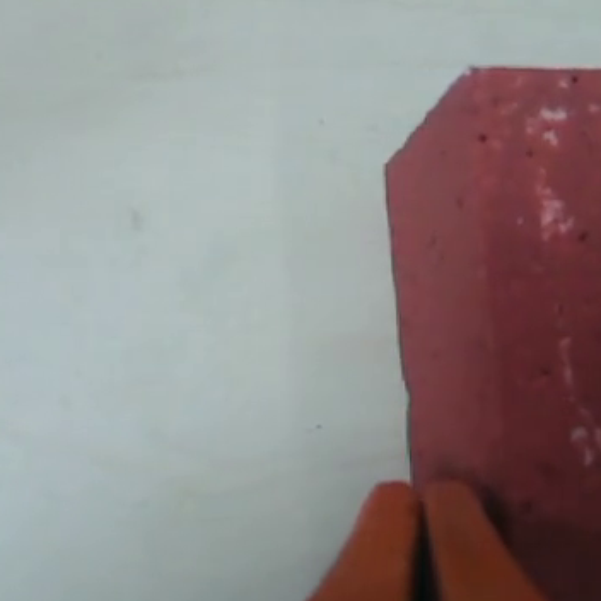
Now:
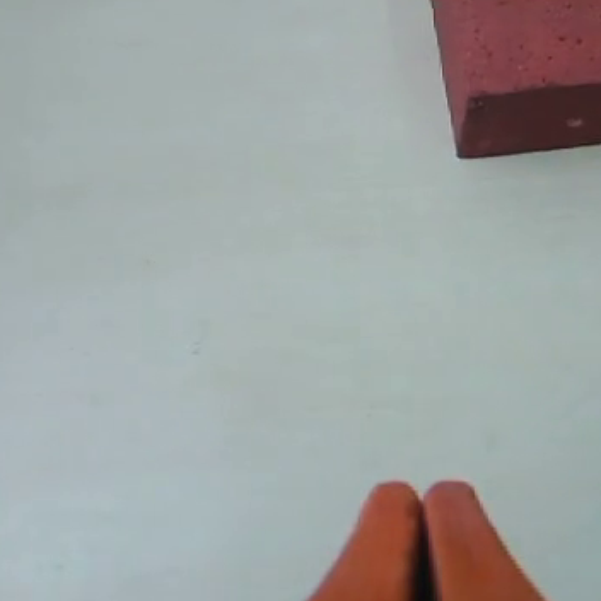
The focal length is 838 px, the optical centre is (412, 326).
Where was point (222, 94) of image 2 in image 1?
[189, 563]
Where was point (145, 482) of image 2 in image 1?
out of view
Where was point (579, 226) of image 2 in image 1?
out of view
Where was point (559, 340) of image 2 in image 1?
out of view
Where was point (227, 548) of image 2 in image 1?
out of view
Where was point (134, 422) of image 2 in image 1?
out of view
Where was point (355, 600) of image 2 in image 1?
on the gripper
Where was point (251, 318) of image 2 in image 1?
out of view
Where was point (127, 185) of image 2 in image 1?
out of view
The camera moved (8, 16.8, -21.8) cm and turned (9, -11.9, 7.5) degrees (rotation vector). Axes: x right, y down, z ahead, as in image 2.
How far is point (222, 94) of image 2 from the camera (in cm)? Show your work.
Match in image 1: (189, 563)
Lens distortion: small
Without the rotation = (189, 563) rotated by (-9, 11.9, -7.5) degrees = (402, 721)
Disparity in y = 721 - 94 = 627 px
Pixels from centre = 721 - 326 = 395 px
Depth = (focal length * move down - pixels from centre * move ahead) / disparity = (838 * 16.8 - 395 * (-21.8)) / 627 = (14078.4 - (-8611)) / 627 = 22689.4 / 627 = 36.2 cm
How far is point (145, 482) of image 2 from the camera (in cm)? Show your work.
Match in image 1: out of view, so can't triangulate
Depth ≈ 31.7 cm
